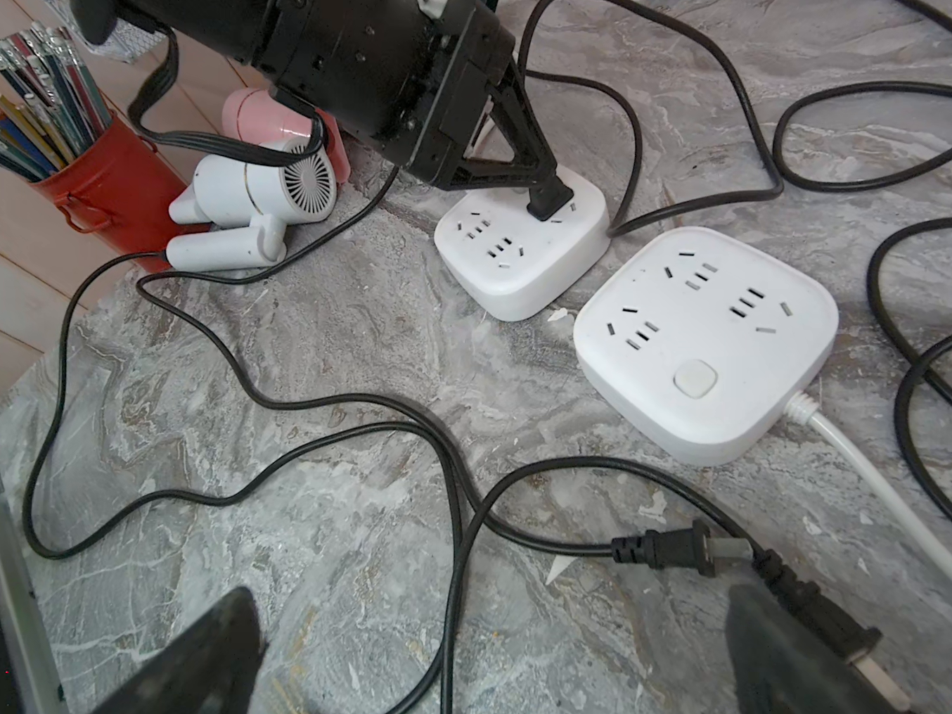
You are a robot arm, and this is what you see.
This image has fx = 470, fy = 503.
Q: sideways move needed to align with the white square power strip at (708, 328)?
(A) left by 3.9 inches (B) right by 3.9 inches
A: (B) right by 3.9 inches
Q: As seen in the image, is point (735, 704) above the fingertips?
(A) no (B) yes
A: (A) no
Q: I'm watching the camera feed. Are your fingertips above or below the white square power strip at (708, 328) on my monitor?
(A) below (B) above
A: (A) below
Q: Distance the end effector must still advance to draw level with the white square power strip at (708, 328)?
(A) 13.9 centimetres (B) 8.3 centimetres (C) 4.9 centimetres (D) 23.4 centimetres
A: (A) 13.9 centimetres
